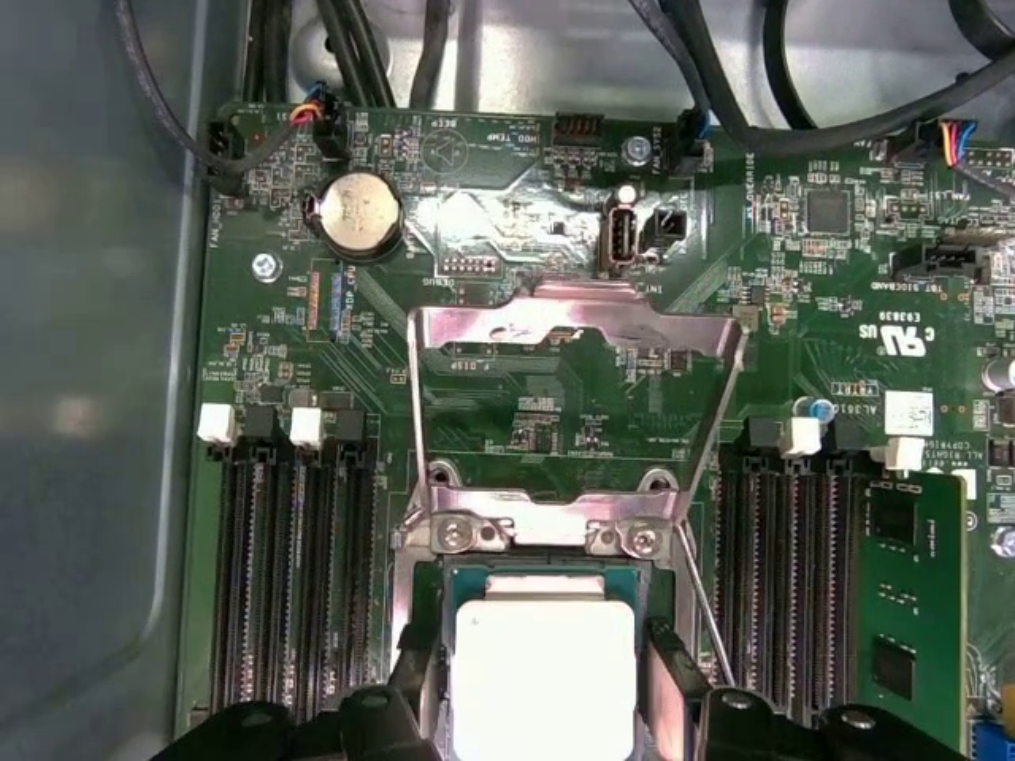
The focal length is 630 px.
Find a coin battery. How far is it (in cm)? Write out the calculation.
Pixel: (359, 216)
Opposite edges: (327, 182), (394, 250)
Apparent size = √((394 - 327)² + (250 - 182)²) = 95 px
Physical size ≈ 2.3 cm
Depth = focal length · physical size / apparent size = 630 · 2.3 / 95 = 15.3 cm
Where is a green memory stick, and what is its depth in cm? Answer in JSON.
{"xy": [912, 603], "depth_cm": 13.9}
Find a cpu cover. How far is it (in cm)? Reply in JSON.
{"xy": [635, 311], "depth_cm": 16.0}
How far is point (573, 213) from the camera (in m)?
0.164
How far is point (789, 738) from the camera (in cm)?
10.1
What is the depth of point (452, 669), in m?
0.149
